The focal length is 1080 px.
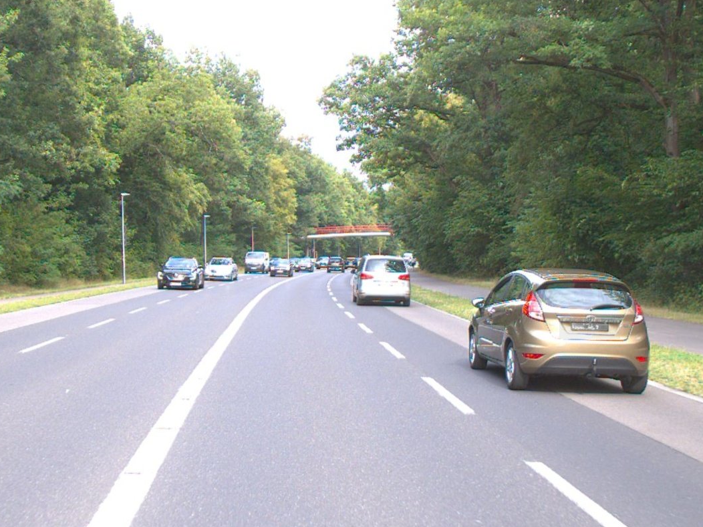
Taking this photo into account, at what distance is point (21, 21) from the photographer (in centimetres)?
4290

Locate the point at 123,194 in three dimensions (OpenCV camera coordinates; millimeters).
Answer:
(-16338, -4690, 76465)

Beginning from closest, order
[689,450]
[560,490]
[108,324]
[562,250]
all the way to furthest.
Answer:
[560,490] < [689,450] < [108,324] < [562,250]

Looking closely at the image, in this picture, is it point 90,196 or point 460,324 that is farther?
point 90,196

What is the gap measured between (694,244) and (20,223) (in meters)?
32.8

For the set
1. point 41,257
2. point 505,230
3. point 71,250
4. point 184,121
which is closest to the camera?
point 41,257

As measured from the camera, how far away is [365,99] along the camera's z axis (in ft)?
235

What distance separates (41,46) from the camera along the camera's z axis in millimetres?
43586

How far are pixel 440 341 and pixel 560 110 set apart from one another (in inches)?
934

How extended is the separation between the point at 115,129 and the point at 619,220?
136ft

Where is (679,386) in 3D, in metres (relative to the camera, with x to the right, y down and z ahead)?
(4.22, 1.51, 14.20)

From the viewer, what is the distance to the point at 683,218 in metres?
35.6

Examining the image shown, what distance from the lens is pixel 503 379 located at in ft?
47.0

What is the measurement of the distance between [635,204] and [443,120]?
37759 mm

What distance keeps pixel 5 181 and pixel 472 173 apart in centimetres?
3674

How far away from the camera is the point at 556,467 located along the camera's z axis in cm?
828

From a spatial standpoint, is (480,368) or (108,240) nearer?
(480,368)

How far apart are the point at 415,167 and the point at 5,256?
38.7m

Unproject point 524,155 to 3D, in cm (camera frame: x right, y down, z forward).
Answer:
(717, -430, 4537)

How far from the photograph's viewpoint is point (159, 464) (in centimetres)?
796

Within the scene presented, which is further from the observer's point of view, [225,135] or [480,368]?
[225,135]

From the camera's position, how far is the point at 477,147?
65.5 m

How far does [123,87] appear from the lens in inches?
3023
